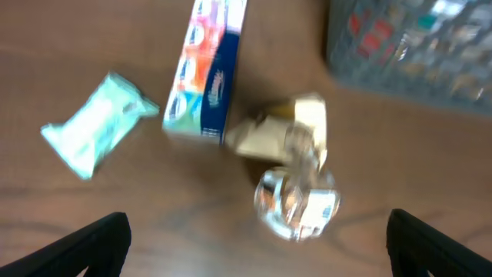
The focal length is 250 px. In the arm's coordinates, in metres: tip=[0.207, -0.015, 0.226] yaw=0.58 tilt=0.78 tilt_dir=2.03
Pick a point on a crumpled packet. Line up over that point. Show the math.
Crumpled packet: pixel (296, 193)
Going straight down, the gripper lands at: (225, 221)
Error right in the picture ~ 0.074 m
Error up in the picture ~ 0.031 m
Picture right, in the arm's axes = (cos(yaw), sin(yaw)) = (cos(0.58), sin(0.58)) = (0.836, 0.548)
Picture up, in the arm's axes = (-sin(yaw), cos(yaw)) = (-0.548, 0.836)
Move = error right * picture right + error up * picture up = 0.074 * (0.836, 0.548) + 0.031 * (-0.548, 0.836) = (0.045, 0.066) m
Goal = tip + move = (0.207, -0.015) + (0.045, 0.066) = (0.252, 0.051) m
Length of the move = sqrt(0.045**2 + 0.066**2) = 0.080 m
Lined up before moving (within 0.02 m)? 0.080 >= 0.02, so no
